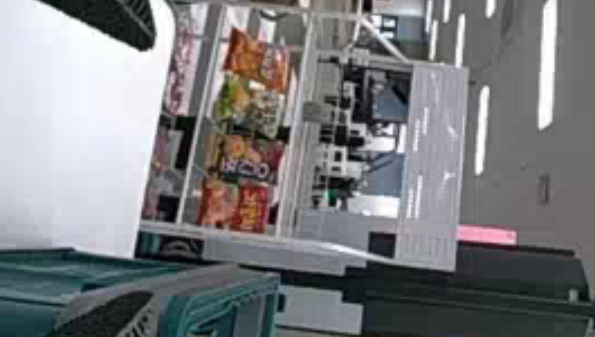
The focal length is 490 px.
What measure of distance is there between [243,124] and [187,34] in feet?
1.32

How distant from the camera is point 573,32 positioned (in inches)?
149.57

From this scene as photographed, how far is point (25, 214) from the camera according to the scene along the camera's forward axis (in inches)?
19.49

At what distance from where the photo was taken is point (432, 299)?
57.52 inches

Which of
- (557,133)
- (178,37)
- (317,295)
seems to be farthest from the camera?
(557,133)

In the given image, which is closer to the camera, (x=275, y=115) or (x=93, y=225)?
(x=93, y=225)

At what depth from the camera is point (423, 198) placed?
5.090 ft

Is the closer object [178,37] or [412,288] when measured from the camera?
[412,288]

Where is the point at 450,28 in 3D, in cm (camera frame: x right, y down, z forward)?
(213.1, -195.5, 657.5)

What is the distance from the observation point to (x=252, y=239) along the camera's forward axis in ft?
4.46

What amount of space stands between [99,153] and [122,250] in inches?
6.46

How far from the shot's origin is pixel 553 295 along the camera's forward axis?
4.671 ft

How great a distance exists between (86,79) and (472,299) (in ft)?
4.17

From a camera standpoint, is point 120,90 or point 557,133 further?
point 557,133

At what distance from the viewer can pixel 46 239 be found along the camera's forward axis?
533mm

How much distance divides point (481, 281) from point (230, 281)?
1.26 m

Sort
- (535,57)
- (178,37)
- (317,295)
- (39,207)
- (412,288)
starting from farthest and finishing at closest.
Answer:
(535,57)
(317,295)
(178,37)
(412,288)
(39,207)

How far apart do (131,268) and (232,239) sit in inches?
36.56

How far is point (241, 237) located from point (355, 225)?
3.500 feet

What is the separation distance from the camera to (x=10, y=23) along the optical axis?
0.44 metres

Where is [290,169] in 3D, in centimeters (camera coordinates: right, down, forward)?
(-1.6, 0.3, 149.8)

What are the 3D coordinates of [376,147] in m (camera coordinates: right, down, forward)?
(0.858, -0.230, 5.198)

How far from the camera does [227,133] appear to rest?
1.59 meters
